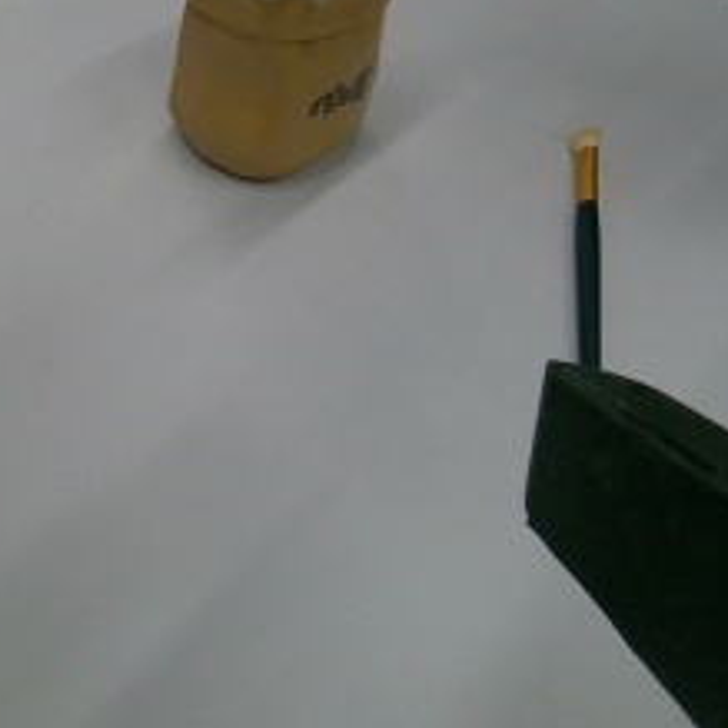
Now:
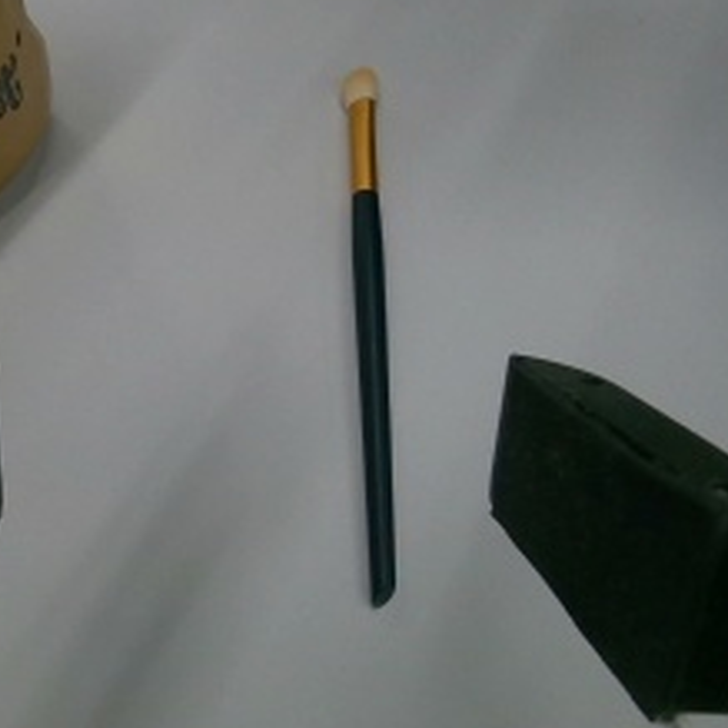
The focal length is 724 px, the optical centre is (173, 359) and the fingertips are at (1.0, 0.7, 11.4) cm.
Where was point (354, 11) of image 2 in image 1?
[584, 93]
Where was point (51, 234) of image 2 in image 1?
[355, 191]
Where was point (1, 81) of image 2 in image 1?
[362, 79]
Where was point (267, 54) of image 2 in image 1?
[518, 110]
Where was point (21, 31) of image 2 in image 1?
[377, 52]
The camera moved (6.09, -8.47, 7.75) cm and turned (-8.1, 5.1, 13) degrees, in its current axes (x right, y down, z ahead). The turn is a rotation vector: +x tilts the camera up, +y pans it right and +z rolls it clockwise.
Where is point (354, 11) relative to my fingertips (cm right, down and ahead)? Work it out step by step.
Same point in image 1: (584, 93)
Lens distortion: small
Without the rotation = (584, 93) rotated by (8.1, -5.1, -13) degrees = (447, -99)
Parallax in y = -99 - 11 = -110 px
Pixels from centre = -99 - 359 = -458 px
Depth = (focal length * move down - pixels from centre * move ahead) / parallax = (724 * (-8.47) - (-458) * 7.75) / (-110) = (-6132.28 - (-3549.5)) / (-110) = -2582.78 / (-110) = 23.5 cm
Right of the camera = (x - centre x) * depth / focal length = (354 - 173) * 23.5 / 724 = 5.9 cm
Down from the camera = (y - centre y) * depth / focal length = (11 - 359) * 23.5 / 724 = -11.3 cm
Offset = (right, down, depth) - fingertips = (5.9, -11.3, 23.5) - (1.0, 0.7, 11.4) = (4.9, -12.0, 12.1) cm
Would closing now pinch that exact spot? no
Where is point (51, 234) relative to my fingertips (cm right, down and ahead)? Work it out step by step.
Same point in image 1: (355, 191)
Lens distortion: small
Without the rotation = (355, 191) rotated by (8.1, -5.1, -13) degrees = (240, 52)
Parallax in x = 240 - 51 = 189 px
Pixels from centre = 240 - 173 = 67 px
Depth = (focal length * move right - pixels from centre * move ahead) / parallax = (724 * 6.09 - 67 * 7.75) / 189 = (4409.16 - 519.25) / 189 = 3889.91 / 189 = 20.6 cm
Right of the camera = (x - centre x) * depth / focal length = (51 - 173) * 20.6 / 724 = -3.5 cm
Down from the camera = (y - centre y) * depth / focal length = (234 - 359) * 20.6 / 724 = -3.6 cm
Offset = (right, down, depth) - fingertips = (-3.5, -3.6, 20.6) - (1.0, 0.7, 11.4) = (-4.5, -4.3, 9.2) cm
Would closing now pinch that exact spot? no
